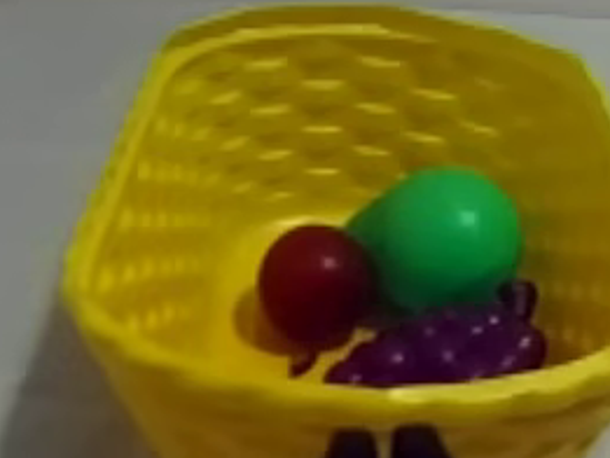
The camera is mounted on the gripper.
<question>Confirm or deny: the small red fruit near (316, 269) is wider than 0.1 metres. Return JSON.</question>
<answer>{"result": false}</answer>
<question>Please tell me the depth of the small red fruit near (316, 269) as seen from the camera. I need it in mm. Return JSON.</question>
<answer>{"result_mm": 350}</answer>
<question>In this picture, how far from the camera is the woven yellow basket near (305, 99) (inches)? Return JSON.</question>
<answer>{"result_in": 16}</answer>
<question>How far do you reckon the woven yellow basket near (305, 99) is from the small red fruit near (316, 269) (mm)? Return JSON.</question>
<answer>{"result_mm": 98}</answer>
